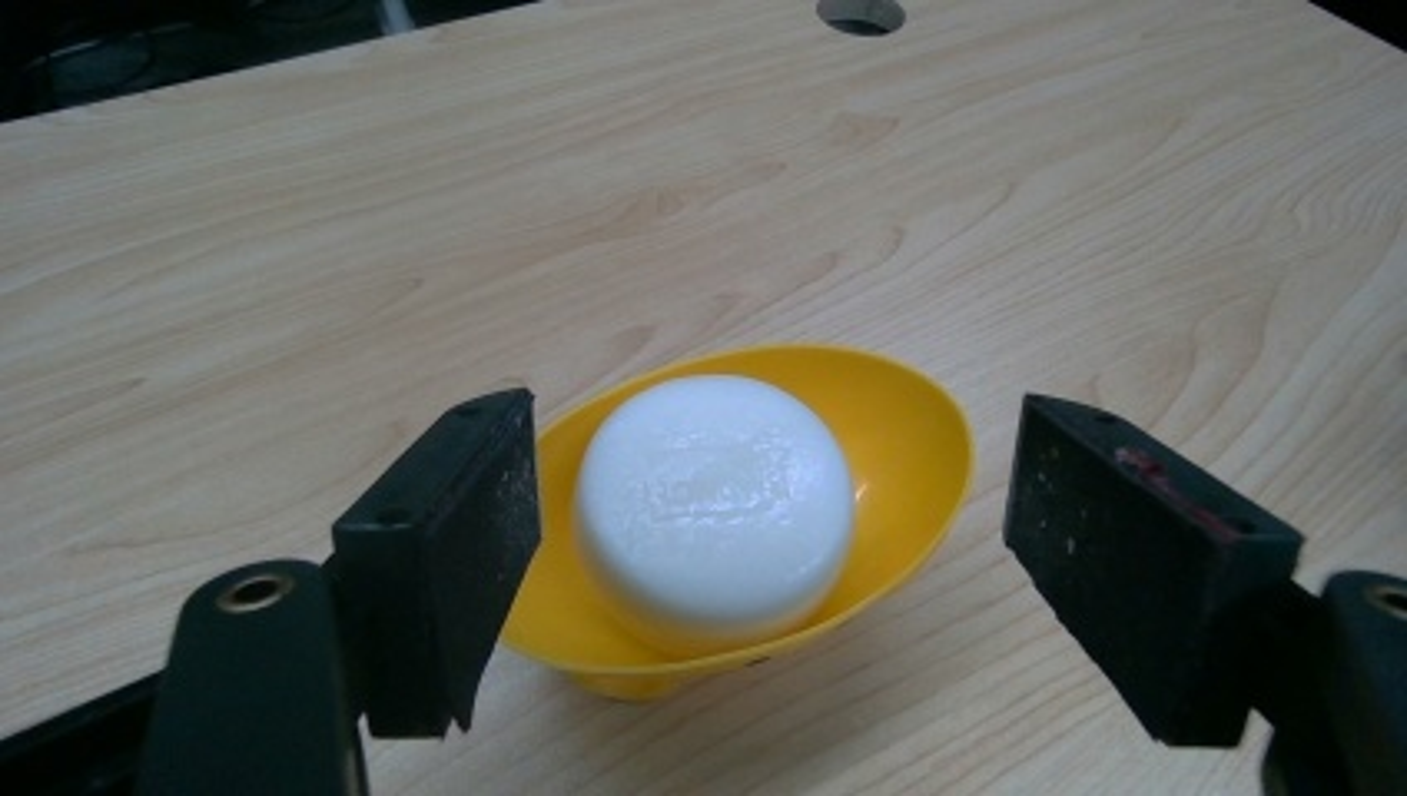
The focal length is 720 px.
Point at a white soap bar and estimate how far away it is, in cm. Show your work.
Position in the image: (715, 492)
Edge pixels: (713, 376), (713, 651)
Size in the image = 651 - 376 = 275 px
Physical size ≈ 6.5 cm
Depth = focal length × physical size / size in the image = 720 × 6.5 / 275 = 17.0 cm
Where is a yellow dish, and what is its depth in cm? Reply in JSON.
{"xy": [897, 422], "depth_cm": 19.4}
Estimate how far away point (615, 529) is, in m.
0.155
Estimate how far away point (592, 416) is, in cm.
18.1
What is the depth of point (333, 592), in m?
0.066
